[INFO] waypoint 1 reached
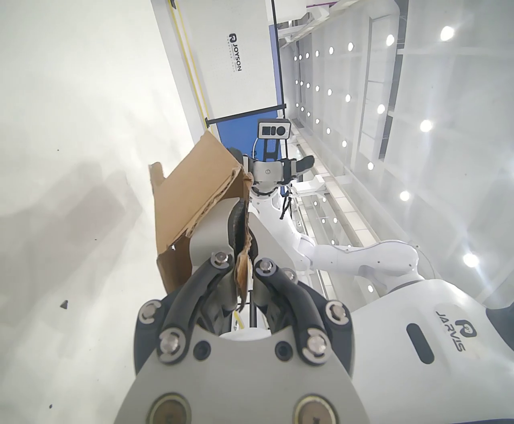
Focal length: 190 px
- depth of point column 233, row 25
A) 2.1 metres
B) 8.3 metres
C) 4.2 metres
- A
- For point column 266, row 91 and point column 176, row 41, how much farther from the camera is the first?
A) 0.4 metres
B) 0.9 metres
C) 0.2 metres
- A
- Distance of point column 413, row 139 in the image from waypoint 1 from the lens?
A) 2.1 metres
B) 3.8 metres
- B
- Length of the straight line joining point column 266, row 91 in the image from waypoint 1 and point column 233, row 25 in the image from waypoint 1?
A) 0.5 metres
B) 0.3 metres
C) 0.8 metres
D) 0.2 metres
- C
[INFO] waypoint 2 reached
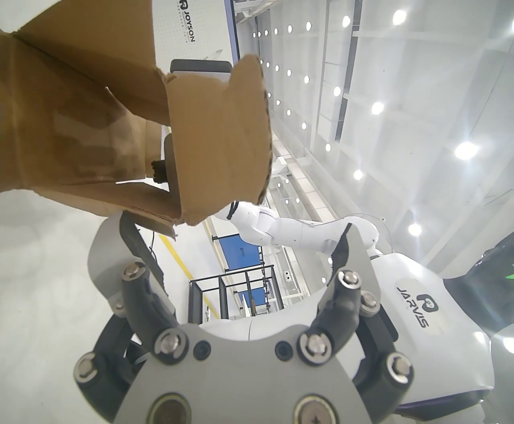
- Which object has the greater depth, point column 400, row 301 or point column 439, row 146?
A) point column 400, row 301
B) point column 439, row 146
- B
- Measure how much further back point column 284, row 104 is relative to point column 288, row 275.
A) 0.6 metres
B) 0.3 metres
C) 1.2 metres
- C
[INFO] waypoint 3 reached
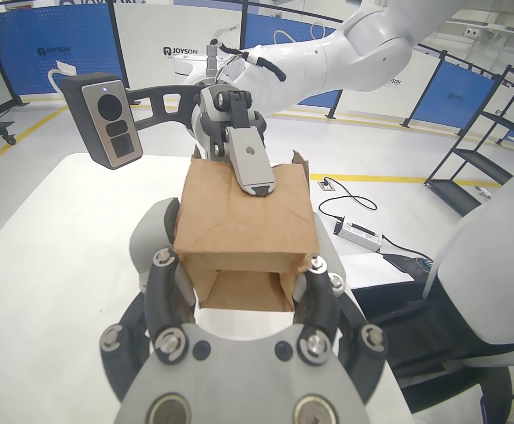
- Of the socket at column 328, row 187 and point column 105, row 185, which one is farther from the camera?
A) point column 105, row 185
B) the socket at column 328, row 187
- B
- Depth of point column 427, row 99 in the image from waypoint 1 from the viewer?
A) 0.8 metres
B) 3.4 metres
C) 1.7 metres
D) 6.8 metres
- B
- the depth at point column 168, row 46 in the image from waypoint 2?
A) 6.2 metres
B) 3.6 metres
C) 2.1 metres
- C
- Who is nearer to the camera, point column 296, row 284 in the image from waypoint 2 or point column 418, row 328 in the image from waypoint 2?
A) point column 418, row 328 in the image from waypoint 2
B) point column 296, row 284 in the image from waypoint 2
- A
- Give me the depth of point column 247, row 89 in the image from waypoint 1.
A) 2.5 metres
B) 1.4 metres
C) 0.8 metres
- A
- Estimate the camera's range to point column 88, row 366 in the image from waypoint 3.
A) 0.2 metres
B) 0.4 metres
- A
